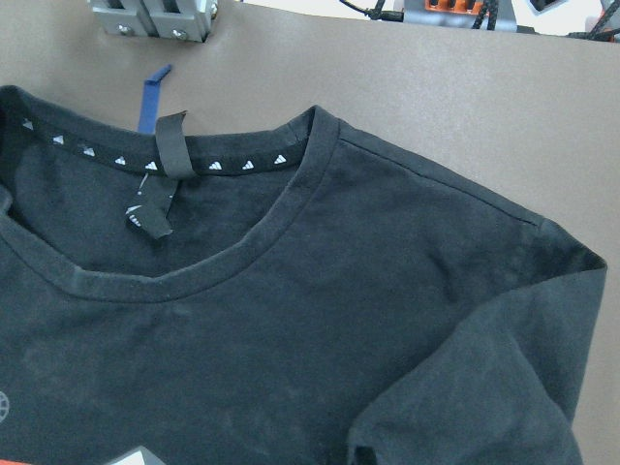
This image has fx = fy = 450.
Has point (28, 248) got more than 14 centimeters of space between it and the camera? Yes or no? yes
Has point (21, 422) got more than 16 centimeters of space between it and the camera? Yes or no? yes
Has point (112, 68) got more than 20 centimeters of space between it and the camera? Yes or no? yes
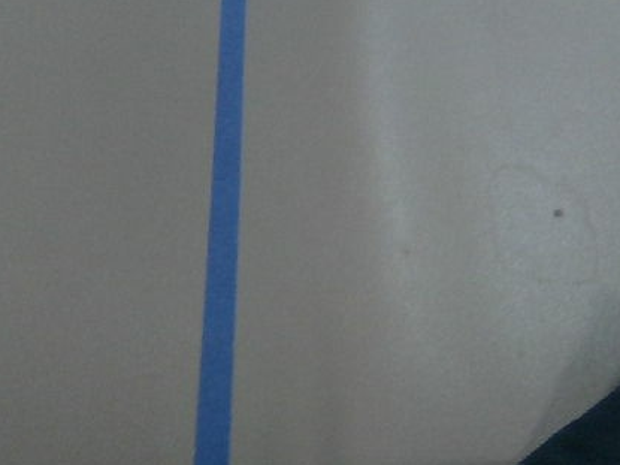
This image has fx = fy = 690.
Has point (327, 374) got more than 10 centimeters of space between it and the camera? Yes or no? yes
Has point (493, 63) got more than 20 centimeters of space between it and the camera? Yes or no? yes
Has point (21, 199) got more than 33 centimeters of space between it and the camera? Yes or no? no
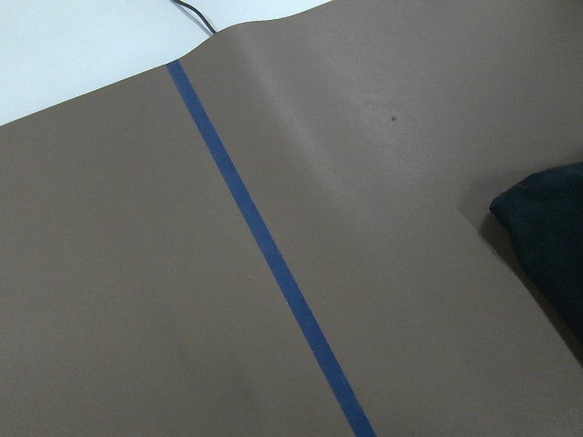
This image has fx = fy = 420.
Has point (529, 87) got more than 20 centimeters of space between it and the camera? Yes or no? yes
Has point (271, 241) got more than 40 centimeters of space between it and the camera? Yes or no? no
Has point (151, 88) got more than 70 centimeters of space between it and the camera? Yes or no? no
